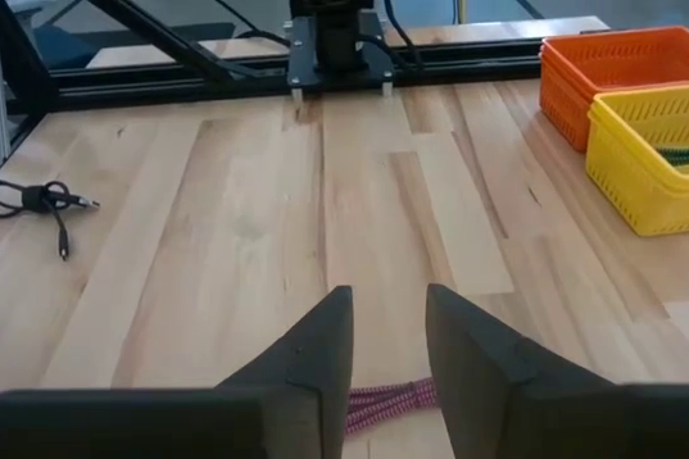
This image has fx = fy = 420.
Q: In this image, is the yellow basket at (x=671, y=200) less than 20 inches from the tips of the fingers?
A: Yes.
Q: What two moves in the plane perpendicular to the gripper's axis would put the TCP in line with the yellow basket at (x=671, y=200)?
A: 8.3 inches to the right / 1.0 inches down.
